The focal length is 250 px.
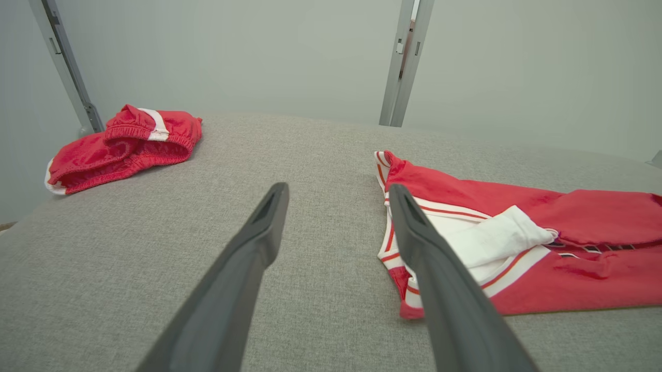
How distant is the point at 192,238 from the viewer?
0.24 metres

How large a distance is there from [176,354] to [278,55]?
80.0 centimetres

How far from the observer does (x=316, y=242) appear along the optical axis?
244 mm

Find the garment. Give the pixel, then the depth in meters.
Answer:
[569, 279], 0.214 meters

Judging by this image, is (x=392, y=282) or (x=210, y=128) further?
(x=210, y=128)

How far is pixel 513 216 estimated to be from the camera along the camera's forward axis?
230 mm

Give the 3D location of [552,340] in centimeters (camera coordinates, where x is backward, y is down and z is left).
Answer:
(-18.9, 13.0, -17.7)

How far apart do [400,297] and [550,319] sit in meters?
0.13

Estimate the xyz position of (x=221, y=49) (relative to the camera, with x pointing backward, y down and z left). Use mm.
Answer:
(-734, -378, 319)

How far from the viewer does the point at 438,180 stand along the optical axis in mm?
290

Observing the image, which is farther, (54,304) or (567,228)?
(567,228)

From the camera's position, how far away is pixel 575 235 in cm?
24.5

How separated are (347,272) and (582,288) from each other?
0.678 feet

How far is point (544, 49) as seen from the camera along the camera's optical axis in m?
0.68

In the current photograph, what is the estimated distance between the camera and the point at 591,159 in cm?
46.0

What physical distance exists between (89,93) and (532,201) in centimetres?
123.7

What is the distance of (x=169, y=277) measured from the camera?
208 millimetres

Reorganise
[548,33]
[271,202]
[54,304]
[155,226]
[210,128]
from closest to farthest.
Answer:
[271,202] < [54,304] < [155,226] < [210,128] < [548,33]
